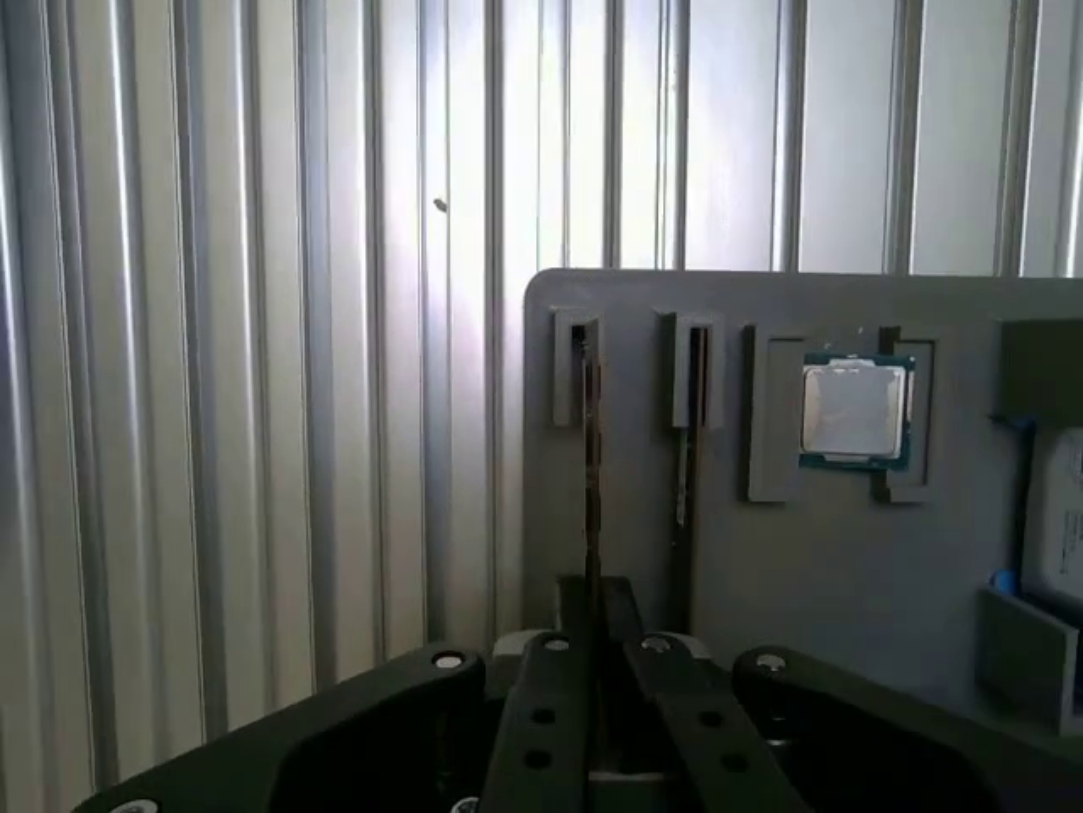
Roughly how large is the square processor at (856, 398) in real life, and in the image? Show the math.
True size ~ 3.6 cm
Edges: (853, 467), (858, 356)
Size in pixels = sqrt((858 - 853)**2 + (467 - 356)**2) = 111 px
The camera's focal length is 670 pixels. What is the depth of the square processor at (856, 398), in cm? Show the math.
Depth = focal length * true size / size in pixels = 670 * 3.6 / 111 = 21.7 cm
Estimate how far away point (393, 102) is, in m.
0.218
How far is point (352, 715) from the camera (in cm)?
9.4
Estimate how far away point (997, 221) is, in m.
0.226
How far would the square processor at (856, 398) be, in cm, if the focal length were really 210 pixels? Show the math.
Depth = focal length * true size / size in pixels = 210 * 3.6 / 111 = 6.8 cm
